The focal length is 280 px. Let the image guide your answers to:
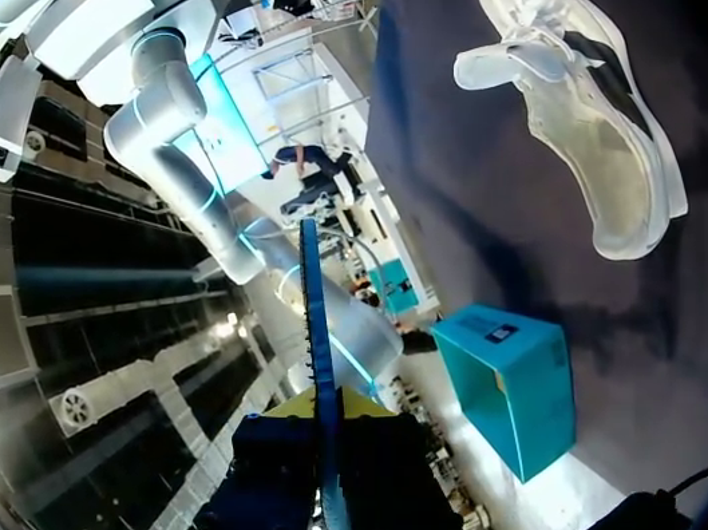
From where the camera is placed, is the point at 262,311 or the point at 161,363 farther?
the point at 262,311

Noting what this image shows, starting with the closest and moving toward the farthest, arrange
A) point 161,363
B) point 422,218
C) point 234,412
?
point 422,218
point 161,363
point 234,412

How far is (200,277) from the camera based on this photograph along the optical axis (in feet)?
20.252

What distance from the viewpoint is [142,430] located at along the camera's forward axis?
295.4 cm

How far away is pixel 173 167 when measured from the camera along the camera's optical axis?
1.315ft

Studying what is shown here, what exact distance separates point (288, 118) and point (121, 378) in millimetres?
4658

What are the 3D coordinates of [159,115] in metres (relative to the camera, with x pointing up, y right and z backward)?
(0.242, -0.296, -0.321)

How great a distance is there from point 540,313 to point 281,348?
7709mm

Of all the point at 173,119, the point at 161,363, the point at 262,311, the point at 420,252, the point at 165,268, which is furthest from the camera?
the point at 262,311

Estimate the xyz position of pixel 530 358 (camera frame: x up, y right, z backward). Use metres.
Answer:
(-0.137, 0.276, -0.358)

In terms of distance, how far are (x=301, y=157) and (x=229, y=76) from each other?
1369mm

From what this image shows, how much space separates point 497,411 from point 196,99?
961 millimetres

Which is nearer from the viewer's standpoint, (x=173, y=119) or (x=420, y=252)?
(x=173, y=119)

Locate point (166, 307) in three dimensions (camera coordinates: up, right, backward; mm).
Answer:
(-812, -3735, -4732)

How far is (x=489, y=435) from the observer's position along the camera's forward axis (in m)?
0.549

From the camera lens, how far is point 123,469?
7.232 feet

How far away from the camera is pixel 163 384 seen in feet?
12.717

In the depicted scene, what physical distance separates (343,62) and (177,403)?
19.246 feet

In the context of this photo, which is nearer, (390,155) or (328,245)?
(390,155)

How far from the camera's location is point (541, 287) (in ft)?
1.303

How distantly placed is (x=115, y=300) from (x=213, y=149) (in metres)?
3.757

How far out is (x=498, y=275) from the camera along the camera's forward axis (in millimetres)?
529

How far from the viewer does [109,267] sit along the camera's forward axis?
3.500m
